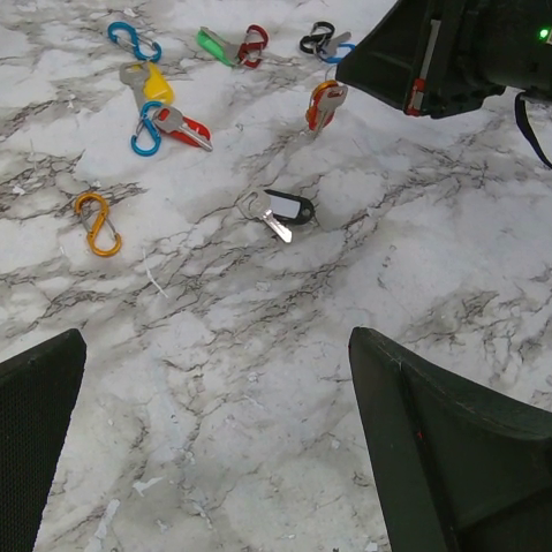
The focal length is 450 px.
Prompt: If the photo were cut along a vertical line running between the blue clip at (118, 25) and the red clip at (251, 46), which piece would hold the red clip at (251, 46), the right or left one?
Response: right

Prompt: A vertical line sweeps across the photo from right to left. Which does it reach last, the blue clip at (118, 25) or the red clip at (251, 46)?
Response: the blue clip

